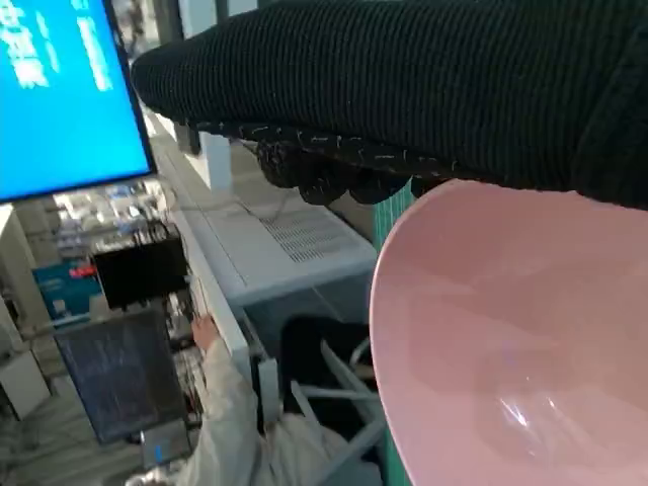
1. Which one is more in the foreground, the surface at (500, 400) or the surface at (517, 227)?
surface at (517, 227)
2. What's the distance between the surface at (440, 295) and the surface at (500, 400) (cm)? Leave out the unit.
5.4
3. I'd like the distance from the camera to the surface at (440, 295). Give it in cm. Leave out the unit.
16.1
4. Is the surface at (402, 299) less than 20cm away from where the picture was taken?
Yes.
